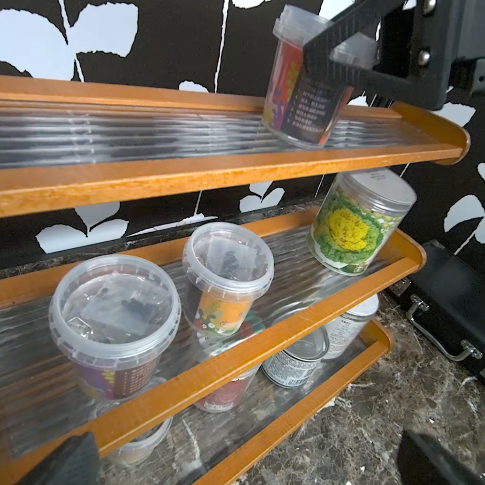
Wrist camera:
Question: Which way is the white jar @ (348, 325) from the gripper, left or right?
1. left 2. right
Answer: 2

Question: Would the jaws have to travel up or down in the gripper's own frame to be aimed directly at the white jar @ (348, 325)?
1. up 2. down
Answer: 2

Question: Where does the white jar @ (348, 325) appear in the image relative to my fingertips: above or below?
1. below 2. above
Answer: 2

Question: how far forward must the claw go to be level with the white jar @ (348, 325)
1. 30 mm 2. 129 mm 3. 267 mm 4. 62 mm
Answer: 3

